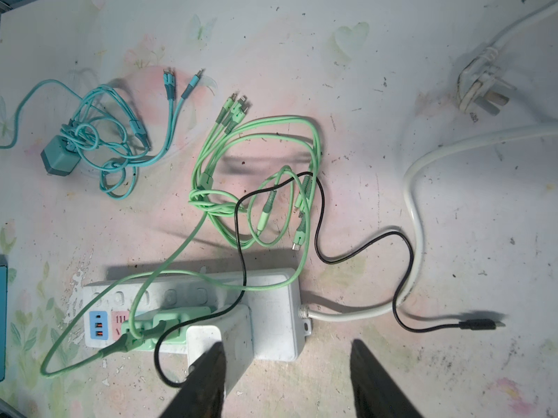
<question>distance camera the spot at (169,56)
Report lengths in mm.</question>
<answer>approximately 335 mm</answer>
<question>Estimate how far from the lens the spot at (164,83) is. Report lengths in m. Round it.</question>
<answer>approximately 0.34 m</answer>
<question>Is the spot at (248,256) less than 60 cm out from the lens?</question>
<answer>yep</answer>
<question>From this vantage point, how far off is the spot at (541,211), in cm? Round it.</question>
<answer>approximately 18 cm</answer>
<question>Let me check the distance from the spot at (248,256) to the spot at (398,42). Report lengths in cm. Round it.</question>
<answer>approximately 25 cm</answer>
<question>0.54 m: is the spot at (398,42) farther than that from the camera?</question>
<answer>nope</answer>
